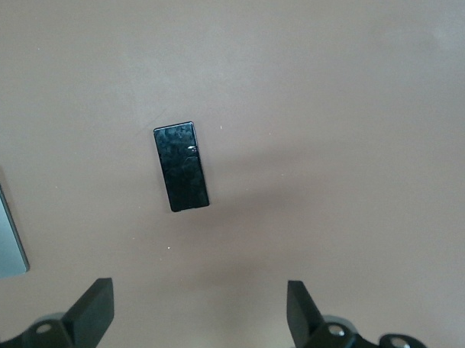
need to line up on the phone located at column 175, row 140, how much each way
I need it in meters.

0.069 metres to the left and 0.088 metres up, then it's aligned.

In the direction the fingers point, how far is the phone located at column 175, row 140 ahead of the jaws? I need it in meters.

Still 0.379 metres.

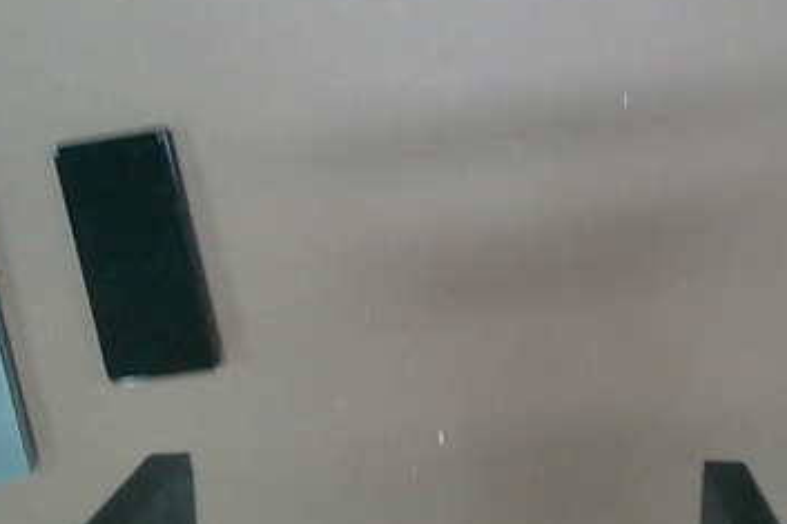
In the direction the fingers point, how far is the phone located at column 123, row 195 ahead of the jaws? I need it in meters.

Still 0.372 metres.

